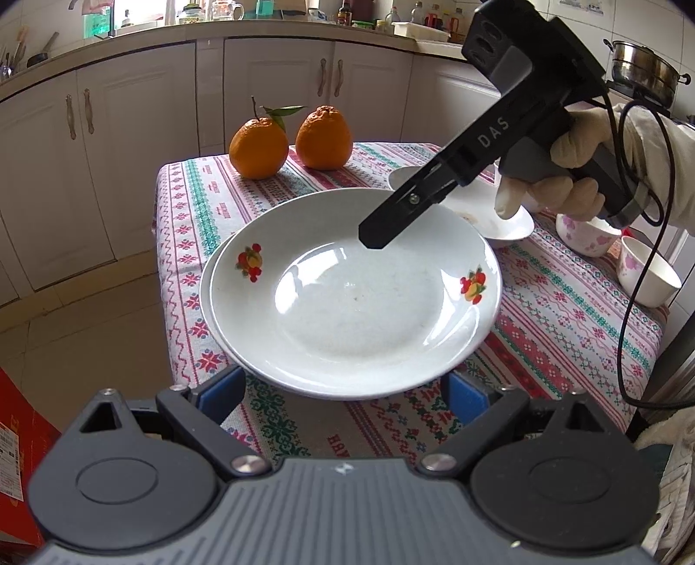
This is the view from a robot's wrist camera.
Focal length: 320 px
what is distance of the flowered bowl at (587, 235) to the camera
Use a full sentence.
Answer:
From the viewpoint of this photo, the flowered bowl at (587, 235) is 32.6 centimeters away.
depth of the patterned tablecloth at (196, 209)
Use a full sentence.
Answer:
The camera's distance to the patterned tablecloth at (196, 209) comes out to 32.4 centimeters.
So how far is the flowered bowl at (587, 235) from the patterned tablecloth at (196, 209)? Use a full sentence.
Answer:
As the crow flies, the flowered bowl at (587, 235) to the patterned tablecloth at (196, 209) is 47.6 centimeters.
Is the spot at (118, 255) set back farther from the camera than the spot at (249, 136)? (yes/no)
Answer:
Yes
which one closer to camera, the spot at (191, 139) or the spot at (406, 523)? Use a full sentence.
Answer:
Weighing the spot at (191, 139) against the spot at (406, 523) for camera distance, the nearer is the spot at (406, 523).
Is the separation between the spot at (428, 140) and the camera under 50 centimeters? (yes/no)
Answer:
No
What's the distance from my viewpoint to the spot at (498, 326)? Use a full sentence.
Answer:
The camera sees the spot at (498, 326) at a depth of 23.7 centimeters.
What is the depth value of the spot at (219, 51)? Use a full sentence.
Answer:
The camera is separated from the spot at (219, 51) by 72.4 centimeters.
